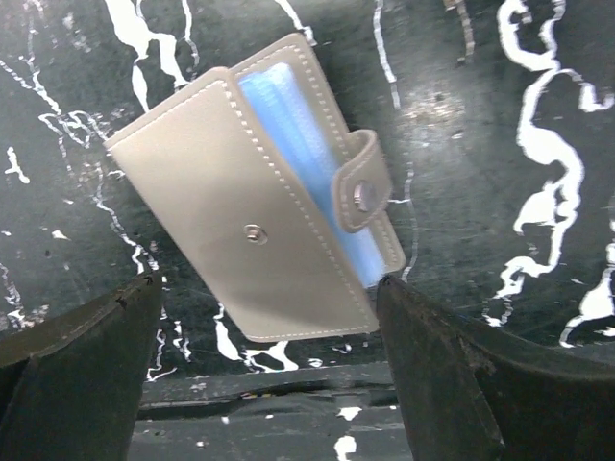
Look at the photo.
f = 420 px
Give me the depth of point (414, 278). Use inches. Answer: Approximately 7.7 in.
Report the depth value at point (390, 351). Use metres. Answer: Close to 0.132 m.
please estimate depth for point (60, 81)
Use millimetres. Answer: 152 mm or so.
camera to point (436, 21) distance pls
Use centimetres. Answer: About 14.6 cm.
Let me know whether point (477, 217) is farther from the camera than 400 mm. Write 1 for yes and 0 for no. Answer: 0
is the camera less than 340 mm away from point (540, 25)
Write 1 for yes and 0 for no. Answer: 1
